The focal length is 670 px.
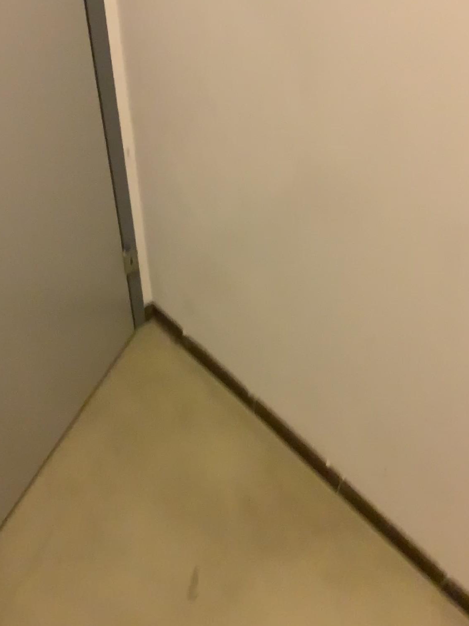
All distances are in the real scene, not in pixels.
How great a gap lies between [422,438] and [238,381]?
1.67 ft

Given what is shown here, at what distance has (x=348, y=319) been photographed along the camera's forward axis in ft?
3.50

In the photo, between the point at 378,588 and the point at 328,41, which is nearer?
the point at 328,41

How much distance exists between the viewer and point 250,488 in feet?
4.55

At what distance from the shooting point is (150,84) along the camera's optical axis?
3.75 ft

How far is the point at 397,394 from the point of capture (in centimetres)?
107

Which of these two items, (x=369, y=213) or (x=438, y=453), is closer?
(x=369, y=213)

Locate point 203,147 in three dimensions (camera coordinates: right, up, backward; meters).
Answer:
(-0.05, 0.28, -1.12)

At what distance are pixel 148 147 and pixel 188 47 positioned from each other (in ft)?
0.91

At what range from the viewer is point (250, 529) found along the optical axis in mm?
1333

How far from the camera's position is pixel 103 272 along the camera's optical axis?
4.70 ft

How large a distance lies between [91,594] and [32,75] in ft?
2.97

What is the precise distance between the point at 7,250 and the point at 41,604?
2.12 ft

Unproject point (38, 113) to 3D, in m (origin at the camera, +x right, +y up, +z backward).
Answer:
(-0.30, 0.31, -1.02)

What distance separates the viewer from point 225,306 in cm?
137

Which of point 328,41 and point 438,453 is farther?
point 438,453

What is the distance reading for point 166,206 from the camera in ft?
4.37

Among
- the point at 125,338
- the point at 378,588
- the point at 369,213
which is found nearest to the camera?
the point at 369,213

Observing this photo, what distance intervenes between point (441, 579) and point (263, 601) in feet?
1.08

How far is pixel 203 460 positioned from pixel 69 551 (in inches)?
12.5

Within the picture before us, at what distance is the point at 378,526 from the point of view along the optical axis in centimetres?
132

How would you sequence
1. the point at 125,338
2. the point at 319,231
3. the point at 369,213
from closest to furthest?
1. the point at 369,213
2. the point at 319,231
3. the point at 125,338

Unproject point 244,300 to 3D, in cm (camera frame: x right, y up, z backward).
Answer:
(2, 2, -129)
